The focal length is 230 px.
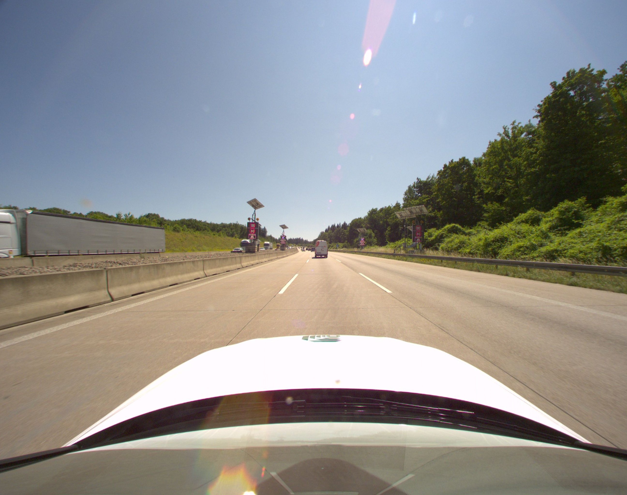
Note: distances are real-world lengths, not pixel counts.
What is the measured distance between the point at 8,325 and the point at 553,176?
3598cm

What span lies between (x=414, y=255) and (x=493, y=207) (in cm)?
2079

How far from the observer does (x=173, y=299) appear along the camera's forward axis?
294 inches

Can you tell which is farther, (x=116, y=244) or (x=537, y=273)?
(x=116, y=244)

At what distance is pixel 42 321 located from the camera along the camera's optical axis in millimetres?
5313

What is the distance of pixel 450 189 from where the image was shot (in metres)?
47.4

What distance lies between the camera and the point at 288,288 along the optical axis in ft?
29.4

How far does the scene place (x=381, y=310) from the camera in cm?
560

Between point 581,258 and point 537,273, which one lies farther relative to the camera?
point 581,258

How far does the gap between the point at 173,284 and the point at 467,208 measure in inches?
2427

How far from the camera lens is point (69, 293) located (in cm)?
609

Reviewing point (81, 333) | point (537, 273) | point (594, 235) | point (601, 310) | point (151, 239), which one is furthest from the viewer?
point (151, 239)

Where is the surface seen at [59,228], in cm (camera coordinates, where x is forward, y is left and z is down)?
(1691, 1863, -125)

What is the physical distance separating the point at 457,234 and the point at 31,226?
37.2 m

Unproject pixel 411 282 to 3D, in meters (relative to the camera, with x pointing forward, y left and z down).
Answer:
(9.97, -3.97, 1.54)

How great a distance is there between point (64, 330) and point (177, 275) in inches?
250

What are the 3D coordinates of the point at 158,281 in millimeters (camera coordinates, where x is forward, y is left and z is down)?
(9486, 6438, 1402)

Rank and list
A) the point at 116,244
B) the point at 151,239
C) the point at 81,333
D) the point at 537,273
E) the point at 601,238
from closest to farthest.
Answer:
the point at 81,333
the point at 537,273
the point at 601,238
the point at 116,244
the point at 151,239

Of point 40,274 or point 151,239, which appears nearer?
point 40,274

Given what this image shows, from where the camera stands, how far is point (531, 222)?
19.9 m

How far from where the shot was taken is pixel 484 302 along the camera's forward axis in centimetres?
623

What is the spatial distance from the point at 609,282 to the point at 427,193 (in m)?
63.5

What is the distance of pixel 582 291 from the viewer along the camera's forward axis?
290 inches
